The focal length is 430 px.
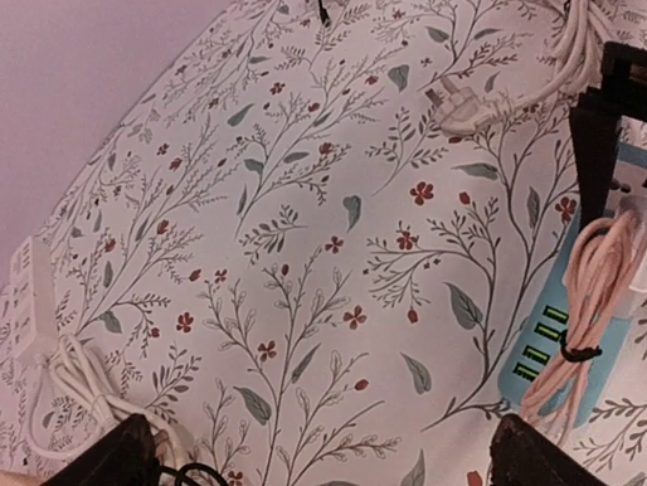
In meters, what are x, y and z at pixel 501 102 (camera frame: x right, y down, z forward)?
(0.130, -0.101, 0.283)

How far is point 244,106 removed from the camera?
40.7cm

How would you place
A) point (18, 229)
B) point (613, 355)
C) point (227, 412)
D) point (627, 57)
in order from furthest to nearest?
point (18, 229)
point (227, 412)
point (613, 355)
point (627, 57)

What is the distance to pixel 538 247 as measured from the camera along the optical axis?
230 millimetres

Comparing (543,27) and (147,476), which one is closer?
(147,476)

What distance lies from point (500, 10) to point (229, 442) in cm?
41.2

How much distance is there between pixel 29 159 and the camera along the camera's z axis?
44.4 cm

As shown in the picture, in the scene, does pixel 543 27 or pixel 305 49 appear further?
pixel 305 49

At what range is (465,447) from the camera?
199 mm

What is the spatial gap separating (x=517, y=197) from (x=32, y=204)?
1.791 ft

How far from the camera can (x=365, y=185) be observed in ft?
0.990

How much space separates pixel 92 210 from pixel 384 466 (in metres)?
0.410

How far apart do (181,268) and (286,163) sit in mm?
122

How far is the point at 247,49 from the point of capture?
46.1 centimetres

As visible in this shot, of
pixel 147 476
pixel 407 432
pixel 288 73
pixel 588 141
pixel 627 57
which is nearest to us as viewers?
pixel 147 476

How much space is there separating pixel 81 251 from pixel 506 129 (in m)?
0.427

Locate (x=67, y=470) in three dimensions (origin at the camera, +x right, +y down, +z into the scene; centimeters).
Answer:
(-5.0, 4.5, 6.6)

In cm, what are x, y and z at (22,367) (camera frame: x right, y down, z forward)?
(-33.2, 14.1, 38.2)

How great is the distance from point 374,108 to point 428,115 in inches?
1.86

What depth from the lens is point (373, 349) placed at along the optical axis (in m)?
0.246

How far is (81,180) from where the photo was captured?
493mm

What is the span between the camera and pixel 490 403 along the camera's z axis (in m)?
0.204

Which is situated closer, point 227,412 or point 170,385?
point 227,412
